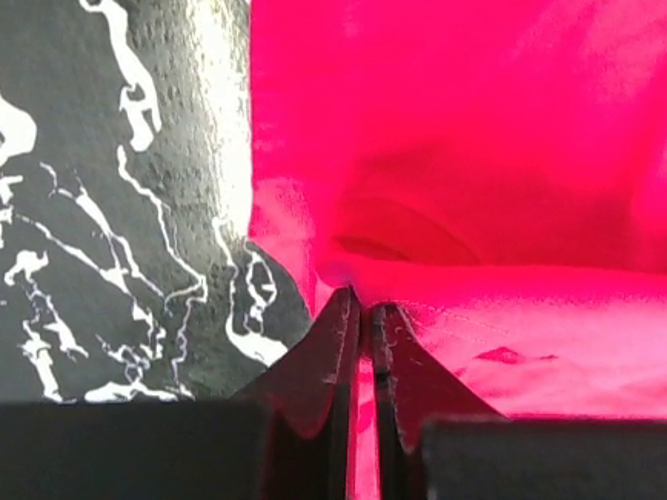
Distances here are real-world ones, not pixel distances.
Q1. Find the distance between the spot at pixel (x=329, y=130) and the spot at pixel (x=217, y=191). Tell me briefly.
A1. ~5.2 centimeters

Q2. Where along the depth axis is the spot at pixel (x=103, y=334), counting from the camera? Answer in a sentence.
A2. It's roughly 27.2 centimeters from the lens.

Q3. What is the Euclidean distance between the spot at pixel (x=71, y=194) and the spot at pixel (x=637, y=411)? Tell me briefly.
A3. approx 26.8 centimeters

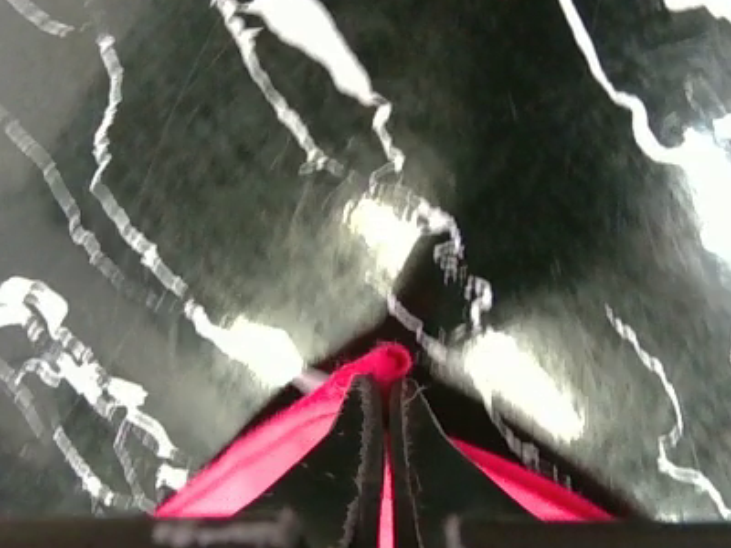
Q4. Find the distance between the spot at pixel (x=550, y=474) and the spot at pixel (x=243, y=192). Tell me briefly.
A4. ~9.3 centimeters

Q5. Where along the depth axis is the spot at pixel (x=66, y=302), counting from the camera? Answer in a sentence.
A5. It's roughly 17.5 centimeters from the lens.

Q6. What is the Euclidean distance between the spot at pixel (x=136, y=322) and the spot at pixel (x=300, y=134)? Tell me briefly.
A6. approx 6.6 centimeters

